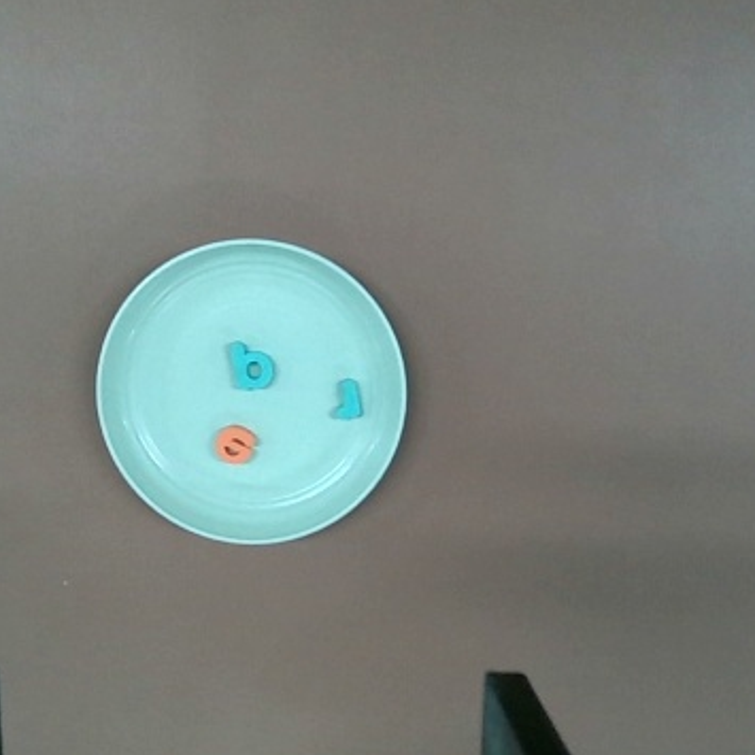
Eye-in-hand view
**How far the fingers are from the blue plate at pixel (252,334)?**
approx. 38.9 cm

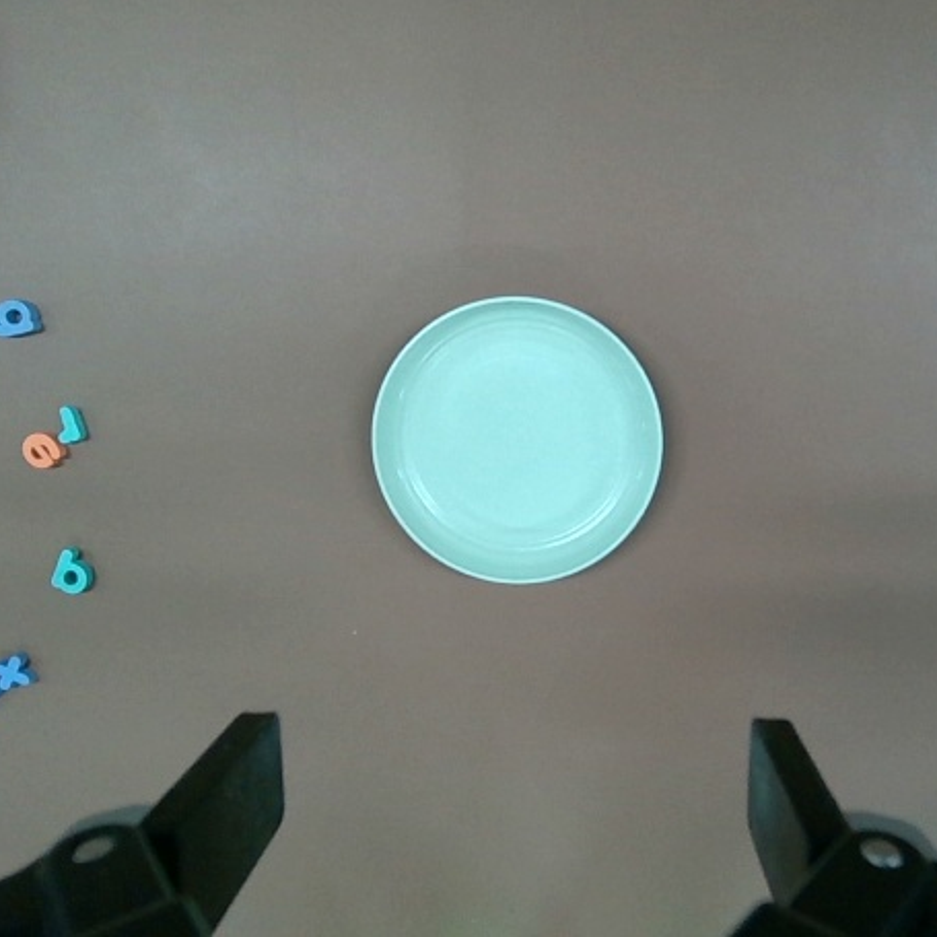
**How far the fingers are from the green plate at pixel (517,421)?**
approx. 40.7 cm

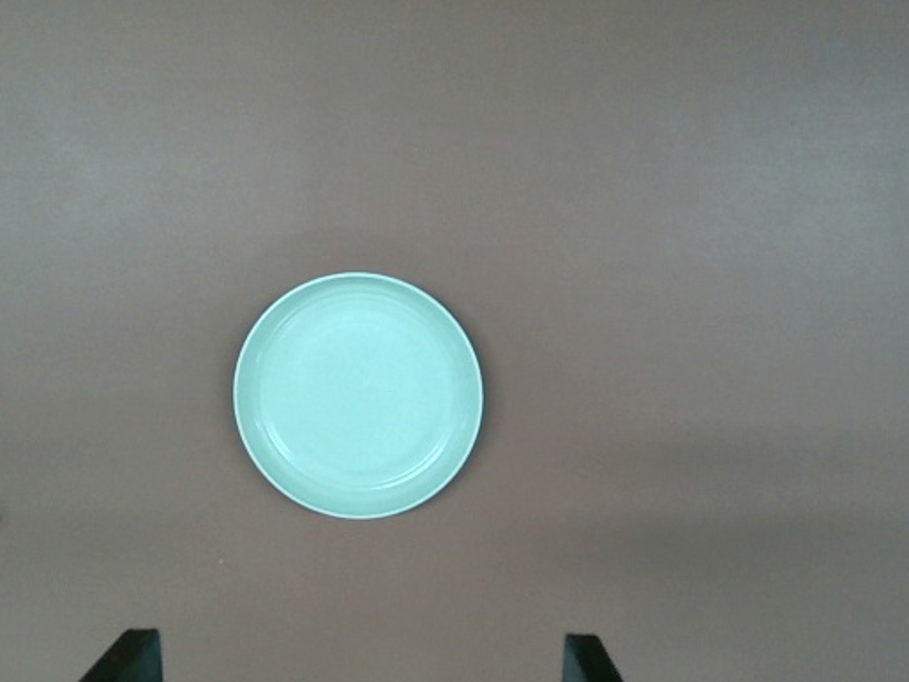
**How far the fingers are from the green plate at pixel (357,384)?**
approx. 40.8 cm

